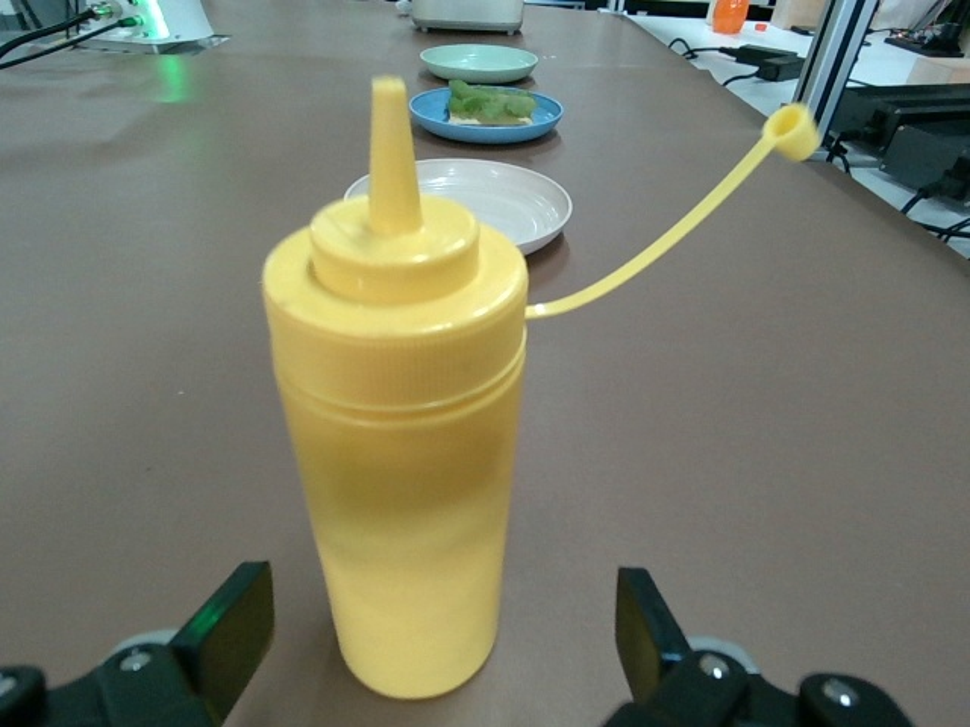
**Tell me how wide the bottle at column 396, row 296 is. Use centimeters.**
5.4 cm.

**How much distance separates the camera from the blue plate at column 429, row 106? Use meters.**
0.766 m.

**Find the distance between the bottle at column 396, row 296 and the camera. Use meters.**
0.115 m.

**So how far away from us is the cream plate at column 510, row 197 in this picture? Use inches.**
21.8 in.

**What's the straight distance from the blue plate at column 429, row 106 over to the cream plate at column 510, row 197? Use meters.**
0.295 m.

